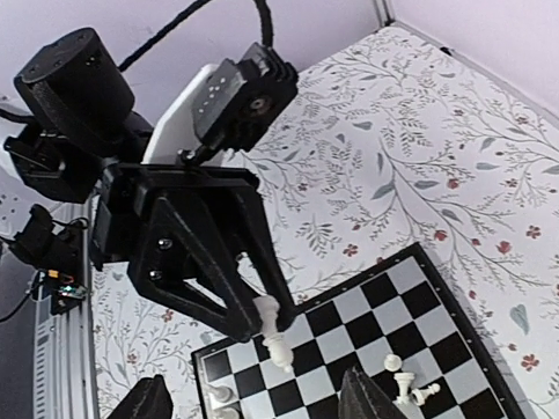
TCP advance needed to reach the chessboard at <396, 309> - 21.1cm
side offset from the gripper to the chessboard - 14.5cm to the right
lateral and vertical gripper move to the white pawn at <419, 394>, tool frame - 14.5cm to the right, then 18.8cm down
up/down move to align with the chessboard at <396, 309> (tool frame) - 16.9cm down
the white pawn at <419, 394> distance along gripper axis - 12.0cm
